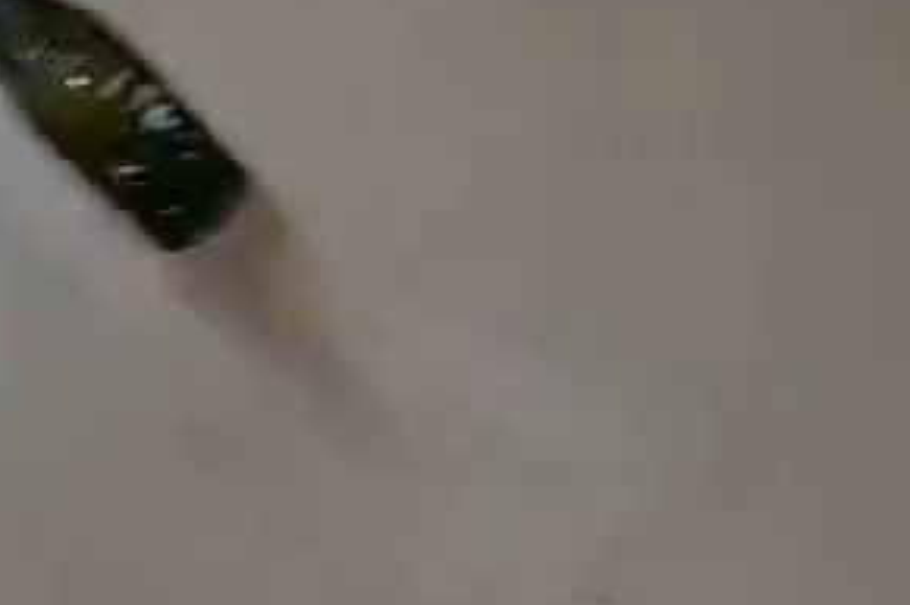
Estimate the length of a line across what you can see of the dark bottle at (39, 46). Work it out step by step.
Actual size ≈ 6.4 cm
Endpoints: (4, 81), (78, 8)
Size in pixels = √((78 − 4)² + (81 − 8)²) = 104 px
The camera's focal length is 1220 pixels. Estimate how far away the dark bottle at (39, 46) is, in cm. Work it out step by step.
Distance from the camera = focal length × actual size ÷ size in pixels = 1220 × 6.4 ÷ 104 = 75.1 cm
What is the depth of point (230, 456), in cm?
71.0
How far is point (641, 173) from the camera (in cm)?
65.0
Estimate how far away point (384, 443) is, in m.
0.65
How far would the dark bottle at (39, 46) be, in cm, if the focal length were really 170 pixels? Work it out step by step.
Distance from the camera = focal length × actual size ÷ size in pixels = 170 × 6.4 ÷ 104 = 10.5 cm
